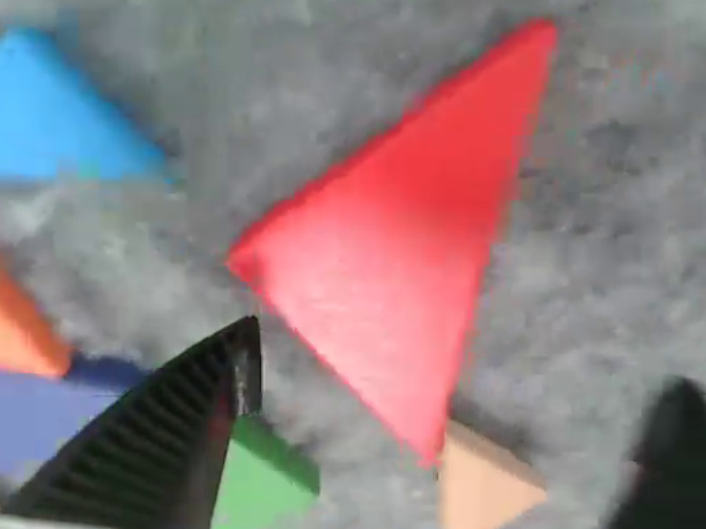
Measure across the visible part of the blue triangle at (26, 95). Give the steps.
True size ~ 2.5 cm
Opposite edges: (26, 29), (26, 180)
Size in pixels = 180 - 29 = 151 px
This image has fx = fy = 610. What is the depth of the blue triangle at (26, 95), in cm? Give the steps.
Depth = focal length * true size / size in pixels = 610 * 2.5 / 151 = 10.1 cm
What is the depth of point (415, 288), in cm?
11.9
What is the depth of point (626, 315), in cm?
13.1
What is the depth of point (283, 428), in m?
0.145
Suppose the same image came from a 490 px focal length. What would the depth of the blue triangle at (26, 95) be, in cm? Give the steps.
Depth = focal length * true size / size in pixels = 490 * 2.5 / 151 = 8.1 cm
